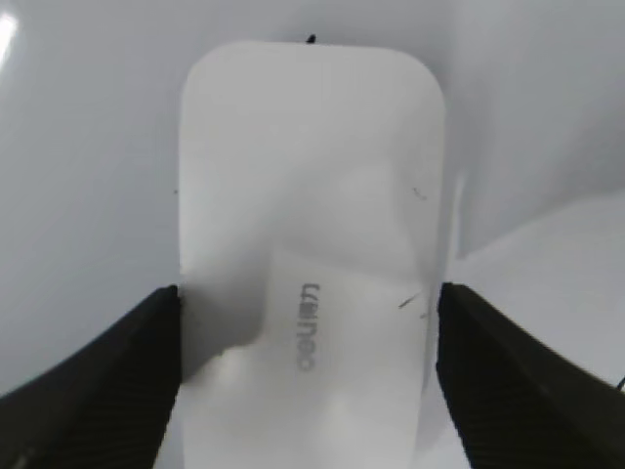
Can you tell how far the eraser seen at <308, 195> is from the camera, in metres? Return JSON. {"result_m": 0.11}
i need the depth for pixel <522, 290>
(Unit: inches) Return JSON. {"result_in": 6}
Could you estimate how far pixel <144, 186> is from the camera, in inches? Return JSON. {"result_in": 6}
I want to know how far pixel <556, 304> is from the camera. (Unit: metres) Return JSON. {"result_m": 0.15}
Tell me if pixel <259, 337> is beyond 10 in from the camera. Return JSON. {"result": false}
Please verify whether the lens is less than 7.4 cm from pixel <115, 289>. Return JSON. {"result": false}
